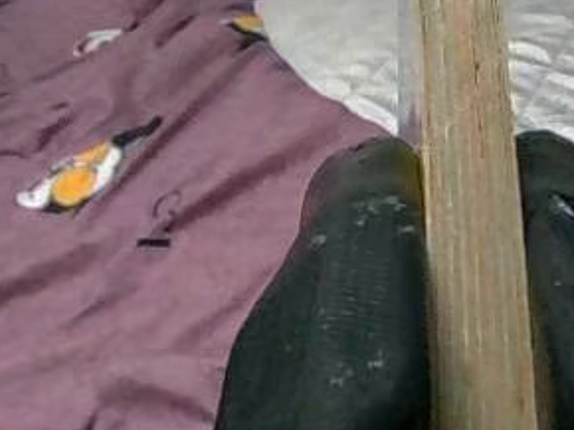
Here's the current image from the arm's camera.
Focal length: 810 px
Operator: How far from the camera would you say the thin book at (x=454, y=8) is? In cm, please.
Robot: 8.1 cm
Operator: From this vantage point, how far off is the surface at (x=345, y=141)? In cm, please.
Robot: 59.2 cm
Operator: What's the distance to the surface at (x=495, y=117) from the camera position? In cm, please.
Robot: 7.6 cm
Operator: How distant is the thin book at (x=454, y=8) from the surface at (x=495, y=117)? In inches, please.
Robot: 0.5 in
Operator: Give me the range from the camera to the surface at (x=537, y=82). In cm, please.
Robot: 62.5 cm
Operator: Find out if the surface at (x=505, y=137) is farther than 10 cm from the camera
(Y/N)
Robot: N
